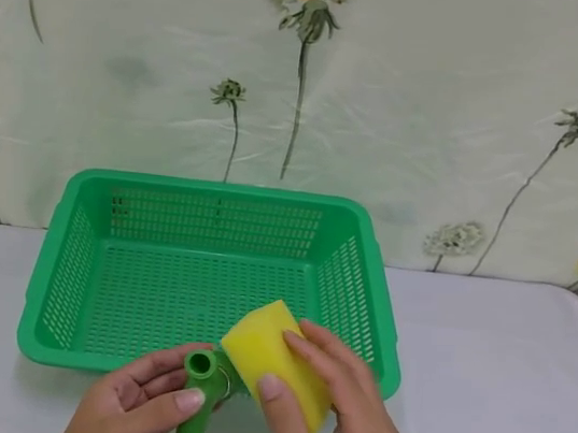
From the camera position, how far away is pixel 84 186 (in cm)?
56.3

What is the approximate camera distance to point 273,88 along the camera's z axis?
0.518m

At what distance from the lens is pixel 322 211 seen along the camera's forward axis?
0.647 m

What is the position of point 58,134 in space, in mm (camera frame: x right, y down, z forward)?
(-242, -99, 534)

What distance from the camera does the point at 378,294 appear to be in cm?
56.1

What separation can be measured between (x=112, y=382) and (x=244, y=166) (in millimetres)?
320

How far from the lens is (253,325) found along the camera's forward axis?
371 mm

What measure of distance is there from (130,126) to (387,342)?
1.140 feet

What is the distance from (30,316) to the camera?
0.441m

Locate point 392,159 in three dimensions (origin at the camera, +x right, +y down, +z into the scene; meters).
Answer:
(0.102, -0.064, 0.584)

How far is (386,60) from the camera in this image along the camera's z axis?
49.5 cm

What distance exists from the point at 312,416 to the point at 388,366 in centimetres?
17.3

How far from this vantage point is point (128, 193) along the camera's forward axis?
605mm

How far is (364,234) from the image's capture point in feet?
2.005

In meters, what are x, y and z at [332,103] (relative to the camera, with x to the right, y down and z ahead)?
(0.039, -0.118, 0.532)
